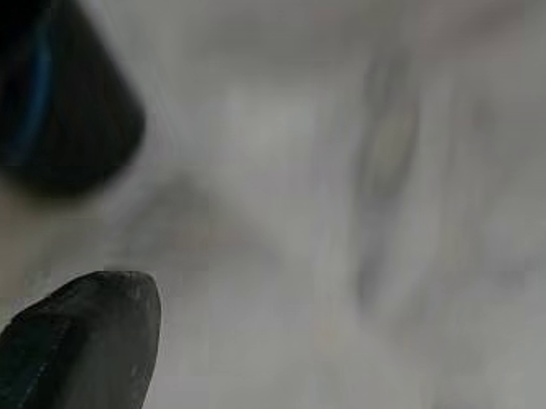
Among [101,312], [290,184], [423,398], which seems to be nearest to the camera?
[101,312]

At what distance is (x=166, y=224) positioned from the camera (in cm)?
93.7

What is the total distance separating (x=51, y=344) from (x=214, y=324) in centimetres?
80.2

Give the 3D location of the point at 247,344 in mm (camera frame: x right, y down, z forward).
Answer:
(-31, 176, 835)

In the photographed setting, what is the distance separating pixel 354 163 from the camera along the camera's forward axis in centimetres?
89.1

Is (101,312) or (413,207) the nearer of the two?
(101,312)

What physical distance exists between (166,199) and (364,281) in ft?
1.014

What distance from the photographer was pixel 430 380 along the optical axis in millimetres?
748

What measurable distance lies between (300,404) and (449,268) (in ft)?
0.797

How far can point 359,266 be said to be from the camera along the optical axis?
0.830 meters

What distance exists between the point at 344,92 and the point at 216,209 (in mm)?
241

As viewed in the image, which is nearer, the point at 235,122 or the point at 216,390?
the point at 216,390

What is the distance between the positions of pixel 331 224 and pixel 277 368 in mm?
196

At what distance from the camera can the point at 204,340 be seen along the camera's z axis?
853 mm

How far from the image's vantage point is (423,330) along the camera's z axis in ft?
2.545

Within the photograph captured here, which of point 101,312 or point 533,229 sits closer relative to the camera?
point 101,312

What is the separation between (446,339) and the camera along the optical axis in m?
0.764

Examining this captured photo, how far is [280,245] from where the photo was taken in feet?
2.865

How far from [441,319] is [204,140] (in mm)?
424

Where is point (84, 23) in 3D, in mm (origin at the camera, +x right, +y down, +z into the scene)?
(-232, -222, 864)

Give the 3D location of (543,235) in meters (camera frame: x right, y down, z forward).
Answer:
(0.326, 0.038, 0.788)

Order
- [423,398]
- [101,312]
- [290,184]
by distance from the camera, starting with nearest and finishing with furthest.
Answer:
[101,312], [423,398], [290,184]

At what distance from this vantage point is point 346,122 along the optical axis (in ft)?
3.019
